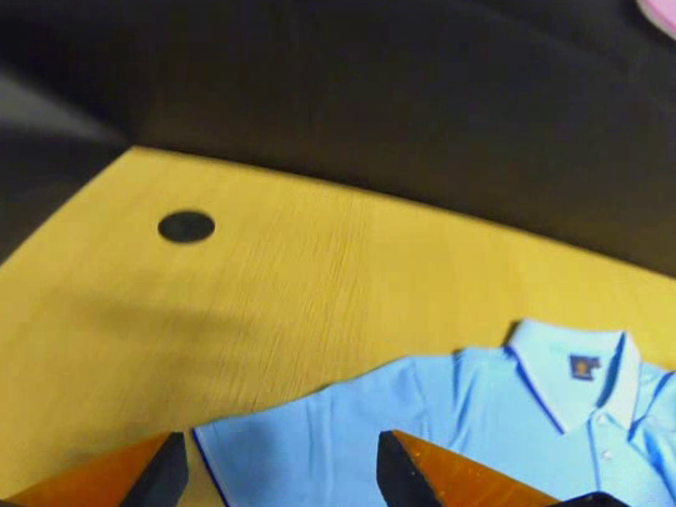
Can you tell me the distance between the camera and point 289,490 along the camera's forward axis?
7.49 inches

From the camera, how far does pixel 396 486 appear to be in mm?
114

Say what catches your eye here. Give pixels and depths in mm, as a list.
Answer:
- wooden table (90,339): 239 mm
- light blue polo shirt (489,427): 243 mm

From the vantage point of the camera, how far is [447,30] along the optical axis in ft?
0.795

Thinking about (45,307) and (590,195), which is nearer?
(45,307)

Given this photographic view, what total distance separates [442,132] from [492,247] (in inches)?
6.58

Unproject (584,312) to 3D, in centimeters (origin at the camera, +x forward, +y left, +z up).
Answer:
(37.9, -27.6, -7.2)

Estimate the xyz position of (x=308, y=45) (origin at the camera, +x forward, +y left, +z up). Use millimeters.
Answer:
(267, 18, 180)

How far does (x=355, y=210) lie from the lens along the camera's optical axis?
0.424 meters

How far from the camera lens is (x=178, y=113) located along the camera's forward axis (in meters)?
0.342

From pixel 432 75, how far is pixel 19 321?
1.279 ft

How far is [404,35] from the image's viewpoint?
0.251 meters

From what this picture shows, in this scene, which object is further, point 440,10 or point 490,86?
point 490,86

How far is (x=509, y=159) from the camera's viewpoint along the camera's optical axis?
0.350 metres

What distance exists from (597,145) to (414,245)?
0.736 feet

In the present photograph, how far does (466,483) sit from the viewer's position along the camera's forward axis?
96 mm

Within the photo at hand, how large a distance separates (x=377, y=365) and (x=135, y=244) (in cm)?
23.7
